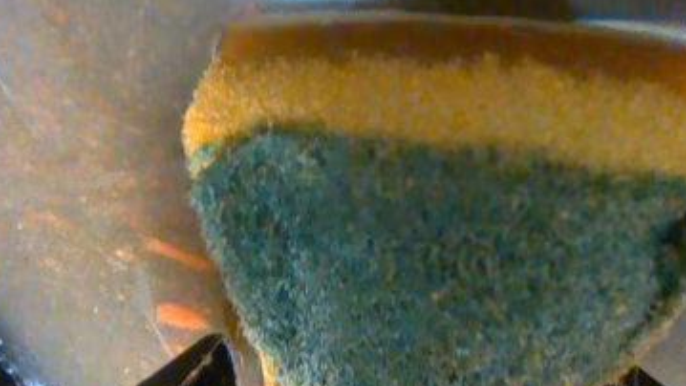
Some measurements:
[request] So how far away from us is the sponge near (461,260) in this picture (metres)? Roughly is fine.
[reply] 0.06
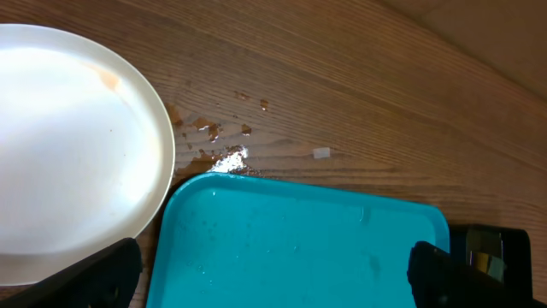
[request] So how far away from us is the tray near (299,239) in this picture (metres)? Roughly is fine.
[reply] 0.32
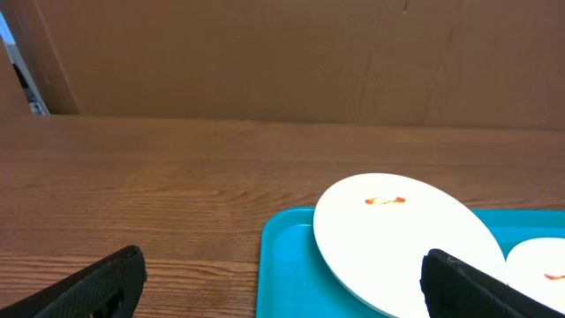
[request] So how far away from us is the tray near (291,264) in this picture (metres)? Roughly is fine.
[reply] 0.29
